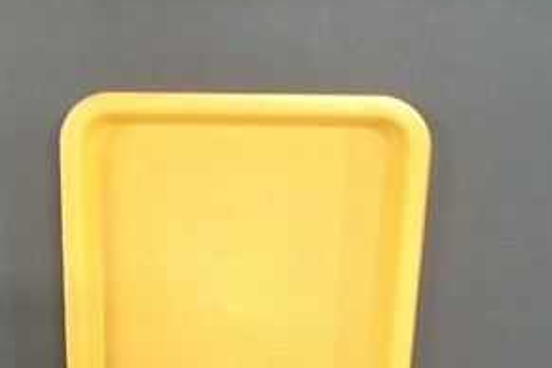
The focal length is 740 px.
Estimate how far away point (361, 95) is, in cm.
54.4
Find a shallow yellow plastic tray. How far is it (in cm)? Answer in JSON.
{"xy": [245, 228], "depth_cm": 57.1}
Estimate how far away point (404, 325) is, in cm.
55.9
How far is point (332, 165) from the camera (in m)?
0.556
